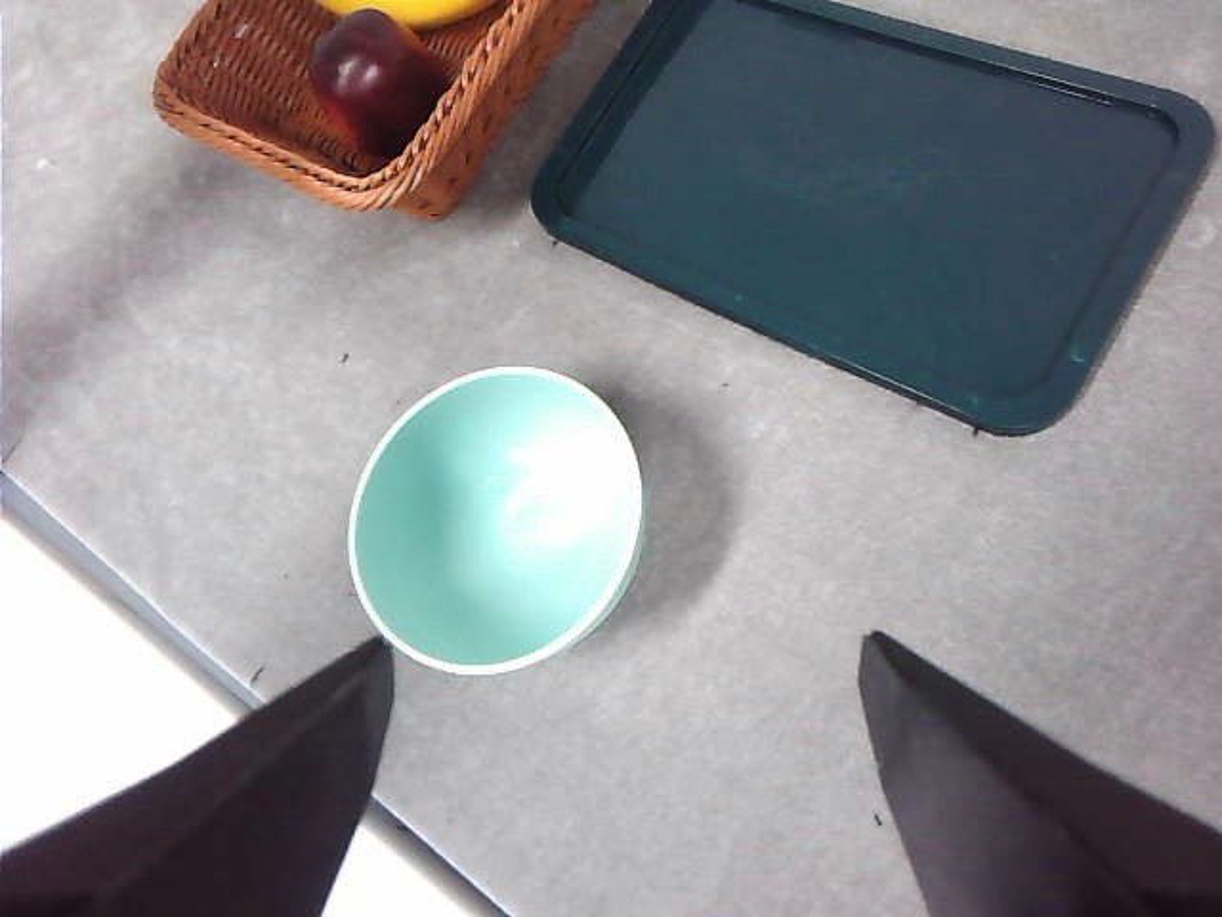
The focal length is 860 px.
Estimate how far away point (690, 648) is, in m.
0.345
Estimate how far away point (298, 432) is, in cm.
43.3
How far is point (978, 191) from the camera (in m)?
0.367
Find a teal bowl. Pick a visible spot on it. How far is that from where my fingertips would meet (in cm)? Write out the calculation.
Where the fingertips would meet: pixel (633, 662), depth ≈ 12.3 cm
Teal bowl: pixel (499, 520), depth ≈ 38.7 cm
Forward = object depth − fingertip depth = 38.7 − 12.3 = 26.4 cm
Right of the fingertips ≈ -5.8 cm
Down from the fingertips ≈ -0.1 cm
Distance = √(forward² + right² + down²) = √(26.4² + (-5.8)² + (-0.1)²) = 27.0 cm
